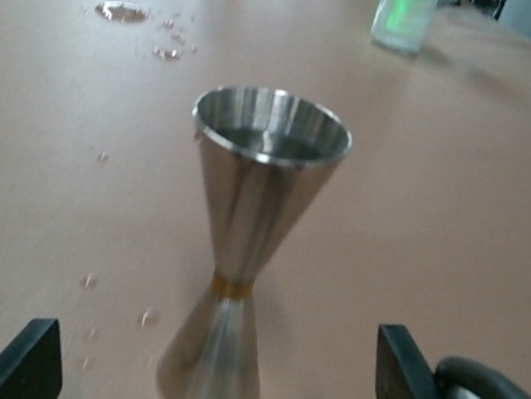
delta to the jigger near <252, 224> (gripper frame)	right 1.0 centimeters; up 3.9 centimeters; forward 0.2 centimeters
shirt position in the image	no shirt in this image
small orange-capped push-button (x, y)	not in the image
